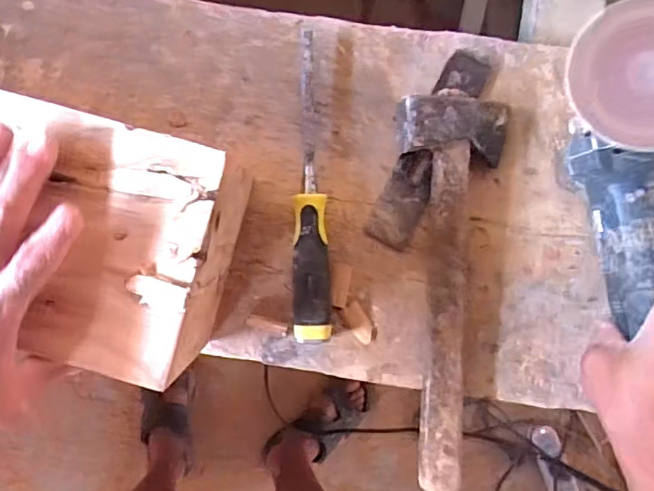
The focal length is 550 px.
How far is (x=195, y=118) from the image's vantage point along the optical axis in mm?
480

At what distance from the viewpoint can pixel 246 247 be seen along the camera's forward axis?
0.480m

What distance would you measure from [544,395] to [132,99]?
1.440 ft

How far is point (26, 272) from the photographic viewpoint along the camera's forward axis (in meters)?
0.290

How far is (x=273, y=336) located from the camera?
1.583ft

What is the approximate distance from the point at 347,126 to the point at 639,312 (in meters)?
0.265

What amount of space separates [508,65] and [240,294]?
0.300 m

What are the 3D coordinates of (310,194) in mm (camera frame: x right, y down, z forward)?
(-14, -42, 456)

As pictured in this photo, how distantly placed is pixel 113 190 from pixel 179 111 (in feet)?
0.576

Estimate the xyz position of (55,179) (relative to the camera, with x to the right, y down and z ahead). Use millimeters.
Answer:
(-164, -40, 325)

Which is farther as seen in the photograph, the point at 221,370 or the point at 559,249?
the point at 221,370

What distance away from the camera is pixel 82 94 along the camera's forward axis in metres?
0.476

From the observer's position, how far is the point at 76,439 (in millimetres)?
1179

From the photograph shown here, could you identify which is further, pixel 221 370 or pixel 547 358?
pixel 221 370

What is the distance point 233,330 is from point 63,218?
0.215 m

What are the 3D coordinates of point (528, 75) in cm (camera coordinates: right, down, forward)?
(17.0, -14.4, 48.2)

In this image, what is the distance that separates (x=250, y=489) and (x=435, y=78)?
996 millimetres

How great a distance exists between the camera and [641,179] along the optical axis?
16.39 inches

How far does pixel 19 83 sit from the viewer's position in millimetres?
474

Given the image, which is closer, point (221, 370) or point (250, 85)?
point (250, 85)

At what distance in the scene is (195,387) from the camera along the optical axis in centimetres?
112.6
